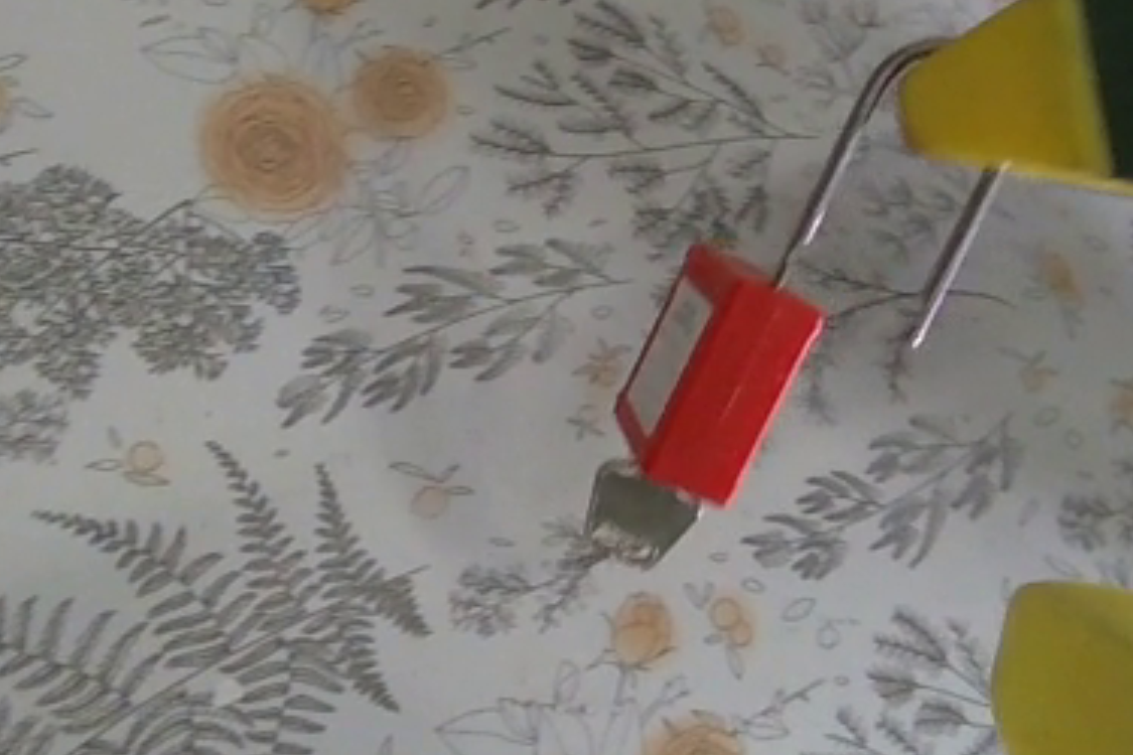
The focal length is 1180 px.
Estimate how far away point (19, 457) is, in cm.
27.7
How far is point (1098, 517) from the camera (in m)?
0.365
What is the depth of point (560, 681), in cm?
29.7
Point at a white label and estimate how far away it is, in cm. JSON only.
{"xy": [684, 318], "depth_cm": 24.5}
